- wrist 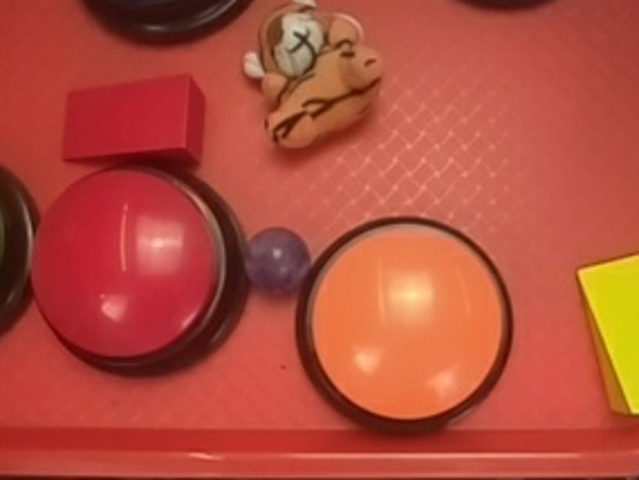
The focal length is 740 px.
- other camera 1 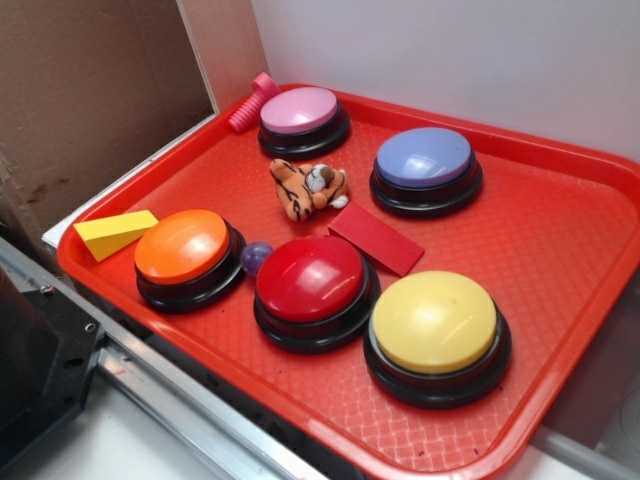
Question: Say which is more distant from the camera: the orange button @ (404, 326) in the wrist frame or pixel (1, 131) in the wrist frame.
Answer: pixel (1, 131) in the wrist frame

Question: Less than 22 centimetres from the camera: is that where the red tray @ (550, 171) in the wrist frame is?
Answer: no

